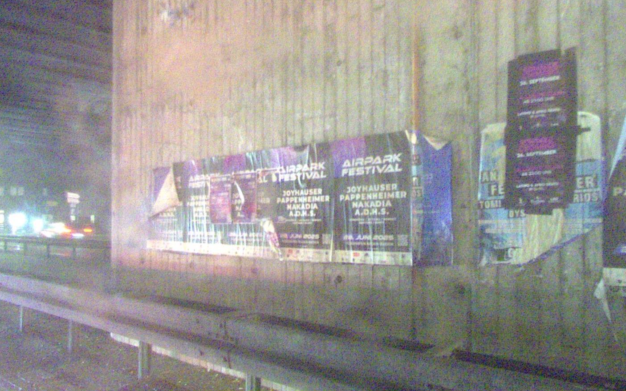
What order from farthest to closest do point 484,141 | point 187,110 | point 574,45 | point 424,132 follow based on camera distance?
point 187,110
point 424,132
point 484,141
point 574,45

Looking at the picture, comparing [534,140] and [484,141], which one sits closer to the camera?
[534,140]

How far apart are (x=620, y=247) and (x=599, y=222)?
0.14 meters

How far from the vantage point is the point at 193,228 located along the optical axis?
406 centimetres

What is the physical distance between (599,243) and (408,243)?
986 mm

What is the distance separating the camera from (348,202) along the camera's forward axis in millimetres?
3046

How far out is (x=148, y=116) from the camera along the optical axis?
4.57 m

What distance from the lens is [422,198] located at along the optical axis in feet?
9.09

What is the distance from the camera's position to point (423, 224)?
2.77 meters

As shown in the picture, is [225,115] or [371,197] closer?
[371,197]

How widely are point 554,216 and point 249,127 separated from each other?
2.30m

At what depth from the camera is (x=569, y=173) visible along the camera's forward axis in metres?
2.30

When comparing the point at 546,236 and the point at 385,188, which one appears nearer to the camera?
the point at 546,236

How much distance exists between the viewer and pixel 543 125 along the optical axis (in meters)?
2.36

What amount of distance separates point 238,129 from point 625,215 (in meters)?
2.70

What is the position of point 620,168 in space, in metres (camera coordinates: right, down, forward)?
(1.45, -0.12, 2.17)

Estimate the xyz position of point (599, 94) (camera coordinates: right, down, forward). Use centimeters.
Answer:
(139, -48, 225)

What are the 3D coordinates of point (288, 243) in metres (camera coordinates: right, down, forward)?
(-0.19, 0.35, 3.36)

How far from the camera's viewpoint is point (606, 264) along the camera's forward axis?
2170 millimetres

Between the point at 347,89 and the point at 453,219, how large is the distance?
112 centimetres

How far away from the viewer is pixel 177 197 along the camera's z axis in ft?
13.8

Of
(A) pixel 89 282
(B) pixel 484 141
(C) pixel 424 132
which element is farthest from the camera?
(A) pixel 89 282

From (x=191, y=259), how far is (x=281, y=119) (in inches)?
60.9
